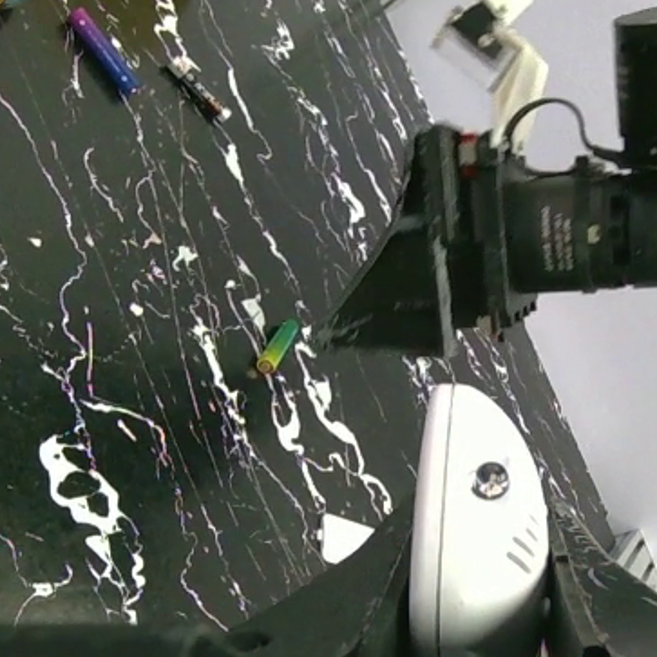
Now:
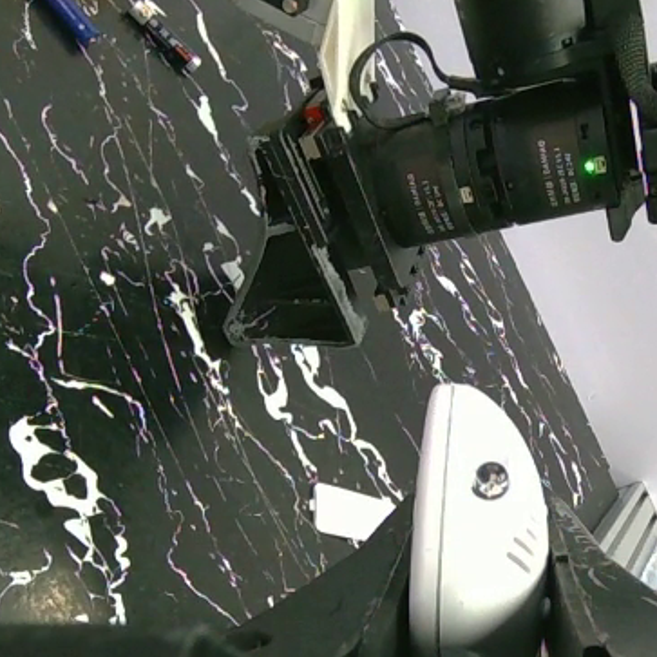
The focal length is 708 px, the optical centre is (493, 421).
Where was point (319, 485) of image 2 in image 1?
[327, 516]
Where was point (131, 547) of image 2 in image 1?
[147, 566]
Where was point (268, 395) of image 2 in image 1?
[282, 427]
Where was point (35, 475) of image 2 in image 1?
[61, 491]
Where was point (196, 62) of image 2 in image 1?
[226, 113]
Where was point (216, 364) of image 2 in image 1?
[233, 395]
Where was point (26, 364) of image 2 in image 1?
[58, 386]
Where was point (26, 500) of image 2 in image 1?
[51, 515]
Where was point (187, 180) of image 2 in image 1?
[213, 221]
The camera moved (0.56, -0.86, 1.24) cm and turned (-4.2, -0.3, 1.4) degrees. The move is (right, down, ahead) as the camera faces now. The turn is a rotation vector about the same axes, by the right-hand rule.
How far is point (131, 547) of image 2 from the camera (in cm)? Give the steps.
In image 1: (147, 566)
Lens distortion: small
Without the rotation = (147, 566) rotated by (4.2, 0.3, -1.4) degrees = (159, 521)
Disparity in x = 159 - 131 = 28 px
Pixels from centre = 159 - 493 = -334 px
Depth = (focal length * move right - pixels from centre * move ahead) / disparity = (708 * 0.56 - (-334) * 1.24) / 28 = (396.48 - (-414.16)) / 28 = 810.64 / 28 = 29.0 cm
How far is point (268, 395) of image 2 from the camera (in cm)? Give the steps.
In image 1: (282, 427)
Lens distortion: small
Without the rotation = (282, 427) rotated by (4.2, 0.3, -1.4) degrees = (285, 380)
Disparity in x = 285 - 268 = 17 px
Pixels from centre = 285 - 493 = -208 px
Depth = (focal length * move right - pixels from centre * move ahead) / disparity = (708 * 0.56 - (-208) * 1.24) / 17 = (396.48 - (-257.92)) / 17 = 654.4 / 17 = 38.5 cm
